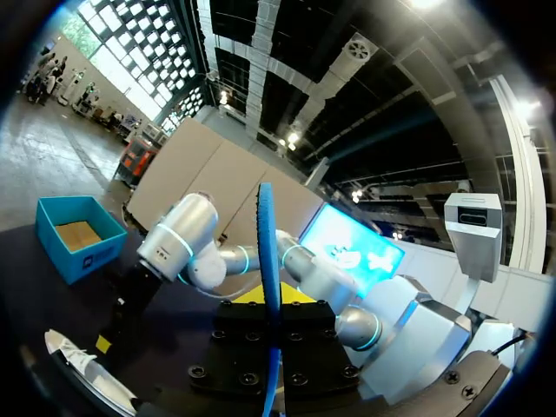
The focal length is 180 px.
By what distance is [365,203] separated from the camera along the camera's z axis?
294.81 inches

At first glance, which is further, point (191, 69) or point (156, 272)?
point (191, 69)

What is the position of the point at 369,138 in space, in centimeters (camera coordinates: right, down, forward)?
(253.1, -202.7, 426.3)

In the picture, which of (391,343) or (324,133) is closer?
(391,343)

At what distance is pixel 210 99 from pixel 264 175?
7.399 m

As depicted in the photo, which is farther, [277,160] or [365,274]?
[277,160]

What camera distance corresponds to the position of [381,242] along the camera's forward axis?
63.30 inches

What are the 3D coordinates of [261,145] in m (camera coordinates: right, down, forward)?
(-0.643, -2.912, 7.562)

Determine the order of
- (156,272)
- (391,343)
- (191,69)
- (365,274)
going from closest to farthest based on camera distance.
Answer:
(156,272), (391,343), (365,274), (191,69)

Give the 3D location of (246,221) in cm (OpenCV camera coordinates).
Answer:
(-36.7, 10.9, 219.3)

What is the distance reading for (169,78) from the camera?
4477 mm

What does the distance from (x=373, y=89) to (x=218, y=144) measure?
12.713ft

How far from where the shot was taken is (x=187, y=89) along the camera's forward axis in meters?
5.451

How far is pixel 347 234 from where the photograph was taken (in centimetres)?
181.1

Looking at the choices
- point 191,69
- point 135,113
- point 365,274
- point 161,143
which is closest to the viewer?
point 365,274

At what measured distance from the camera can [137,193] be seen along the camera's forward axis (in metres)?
2.119

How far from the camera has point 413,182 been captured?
185.02 inches

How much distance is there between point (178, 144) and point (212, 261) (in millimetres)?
2531

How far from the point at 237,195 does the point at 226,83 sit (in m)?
6.069

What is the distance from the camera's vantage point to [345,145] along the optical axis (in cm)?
541.8

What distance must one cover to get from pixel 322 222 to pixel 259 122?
5999mm

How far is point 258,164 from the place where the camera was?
227.9cm

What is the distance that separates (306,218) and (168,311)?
1.851 metres
